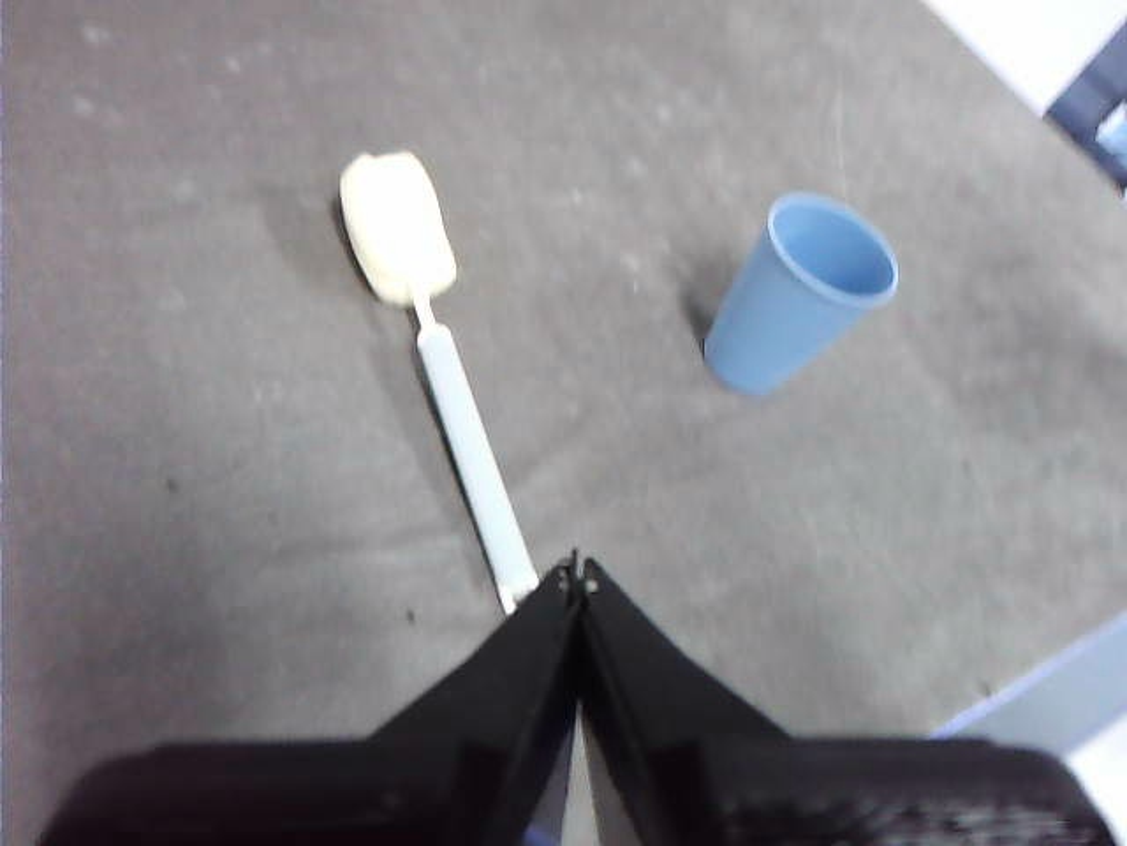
1. longest dimension the cup located at (800, 293)
[meters]
Maybe 0.123 m.
2. How wide is the cup located at (800, 293), so I know how far to open the claw? [meters]
That'd be about 0.069 m.
3. From the camera, how far is the cup located at (800, 293)? [meters]
Close to 0.428 m.
4. Tell me how far it is between the brush located at (458, 413) and the cup located at (800, 293). [meters]
Roughly 0.192 m.
